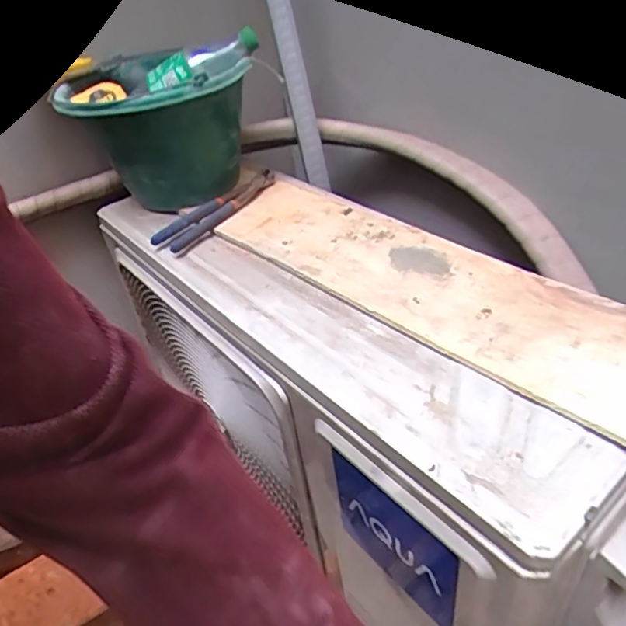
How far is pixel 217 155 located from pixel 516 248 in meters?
0.430

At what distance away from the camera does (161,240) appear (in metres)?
0.709

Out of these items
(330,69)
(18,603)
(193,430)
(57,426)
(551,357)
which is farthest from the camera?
(330,69)

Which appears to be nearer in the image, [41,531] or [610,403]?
[41,531]

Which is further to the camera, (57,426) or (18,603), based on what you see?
(18,603)

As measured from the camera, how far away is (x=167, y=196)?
0.728 meters

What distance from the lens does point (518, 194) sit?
0.736 meters

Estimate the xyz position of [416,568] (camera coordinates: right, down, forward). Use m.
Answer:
(0.095, 0.233, 0.481)

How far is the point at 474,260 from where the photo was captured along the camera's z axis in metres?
0.578

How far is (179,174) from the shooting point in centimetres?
69.9

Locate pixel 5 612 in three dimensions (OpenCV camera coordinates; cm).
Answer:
(-38.6, 37.6, 66.2)

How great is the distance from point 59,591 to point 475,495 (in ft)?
1.857

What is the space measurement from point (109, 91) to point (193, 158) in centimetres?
13.8

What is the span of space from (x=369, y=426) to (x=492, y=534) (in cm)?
12.5

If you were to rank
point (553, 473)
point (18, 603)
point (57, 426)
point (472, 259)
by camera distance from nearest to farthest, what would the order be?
1. point (57, 426)
2. point (553, 473)
3. point (472, 259)
4. point (18, 603)

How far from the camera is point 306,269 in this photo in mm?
611

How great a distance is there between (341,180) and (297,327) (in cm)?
44.0

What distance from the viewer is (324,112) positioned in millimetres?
878

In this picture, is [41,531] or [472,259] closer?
[41,531]

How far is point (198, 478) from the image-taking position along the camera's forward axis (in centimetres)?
24.4

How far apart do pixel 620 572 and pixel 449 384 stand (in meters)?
0.195

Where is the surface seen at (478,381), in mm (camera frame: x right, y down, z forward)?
(146, 61, 466)

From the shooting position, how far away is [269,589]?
245mm
